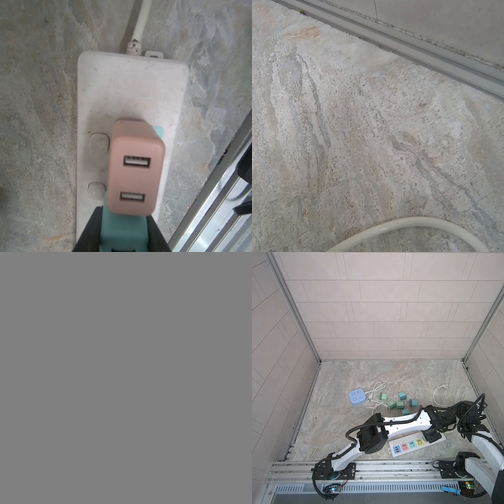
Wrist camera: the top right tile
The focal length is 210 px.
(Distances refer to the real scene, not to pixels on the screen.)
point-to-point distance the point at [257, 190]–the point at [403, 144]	0.151 m.
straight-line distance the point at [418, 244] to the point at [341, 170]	0.084 m.
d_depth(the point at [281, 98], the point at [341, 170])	0.050 m.
